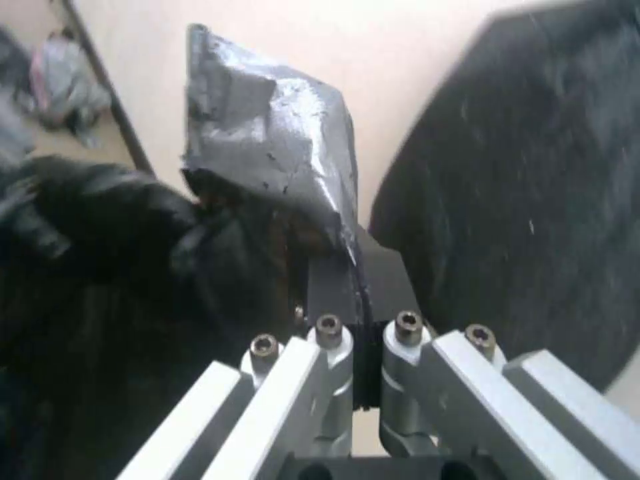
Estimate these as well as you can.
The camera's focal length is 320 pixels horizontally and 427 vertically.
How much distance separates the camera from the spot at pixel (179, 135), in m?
about 0.890 meters
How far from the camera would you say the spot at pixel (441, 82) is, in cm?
about 44.9 centimeters
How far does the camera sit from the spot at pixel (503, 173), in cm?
about 37.1 centimeters
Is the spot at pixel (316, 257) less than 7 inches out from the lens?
yes
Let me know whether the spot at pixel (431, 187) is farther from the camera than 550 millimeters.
no
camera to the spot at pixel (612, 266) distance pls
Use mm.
about 318 millimeters
